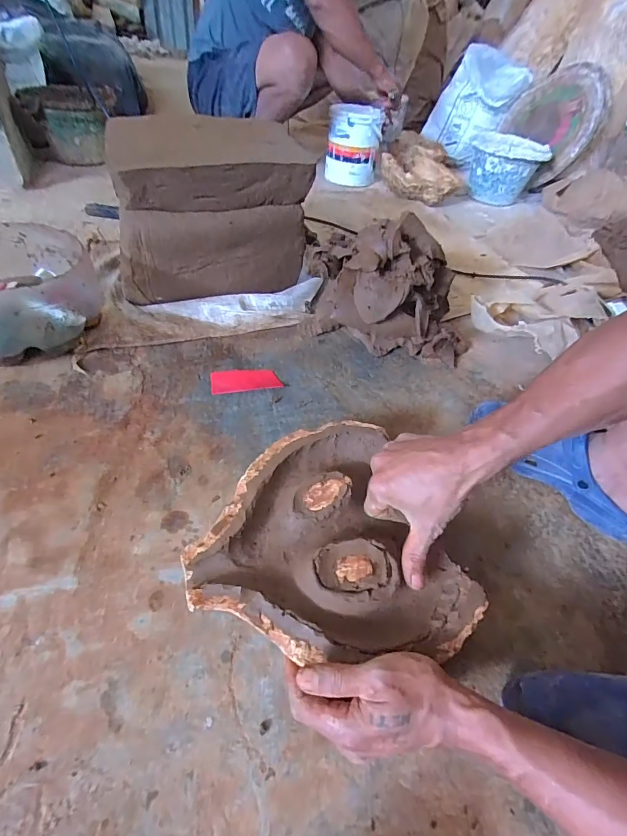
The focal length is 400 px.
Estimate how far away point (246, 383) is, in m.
0.65
